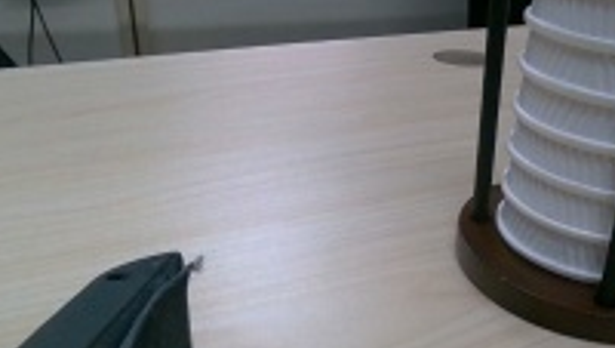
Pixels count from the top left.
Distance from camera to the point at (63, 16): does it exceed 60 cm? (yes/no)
Yes

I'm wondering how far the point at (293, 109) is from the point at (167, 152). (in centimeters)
approx 9.1 cm

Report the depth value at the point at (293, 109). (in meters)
I'd say 0.409 m.

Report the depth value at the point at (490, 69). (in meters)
Close to 0.231 m.

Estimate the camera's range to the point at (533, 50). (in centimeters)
21.3 cm or so.

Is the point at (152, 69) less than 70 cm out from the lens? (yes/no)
Yes

